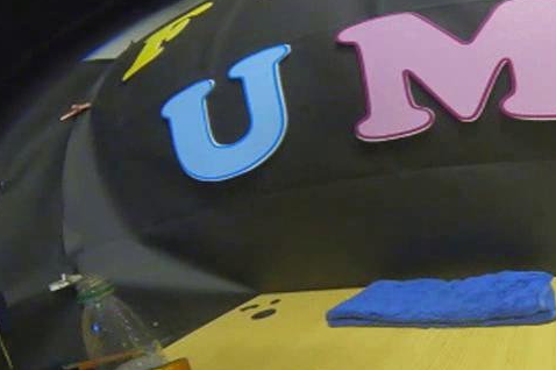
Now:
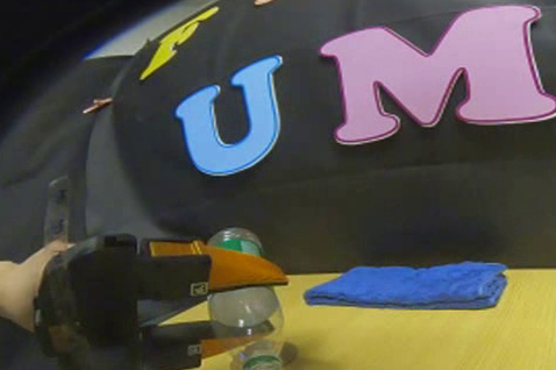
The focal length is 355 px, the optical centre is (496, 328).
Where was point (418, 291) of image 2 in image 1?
[466, 306]
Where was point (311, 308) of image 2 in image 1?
[337, 331]
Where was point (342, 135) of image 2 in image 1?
[365, 130]
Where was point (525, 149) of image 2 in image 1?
out of view
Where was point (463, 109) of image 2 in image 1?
[508, 103]
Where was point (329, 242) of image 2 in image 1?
[346, 253]
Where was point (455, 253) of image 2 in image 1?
[494, 261]
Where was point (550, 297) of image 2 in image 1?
out of view
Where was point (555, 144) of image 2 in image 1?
out of view
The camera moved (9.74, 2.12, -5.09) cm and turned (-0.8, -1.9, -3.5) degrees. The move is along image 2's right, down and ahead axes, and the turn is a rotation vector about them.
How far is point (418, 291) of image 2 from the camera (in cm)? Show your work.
Match in image 1: (466, 306)
Lens distortion: too large to triangulate
Depth ≈ 52.8 cm
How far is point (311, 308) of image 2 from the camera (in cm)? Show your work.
Match in image 1: (337, 331)
Lens distortion: too large to triangulate
Depth ≈ 54.3 cm
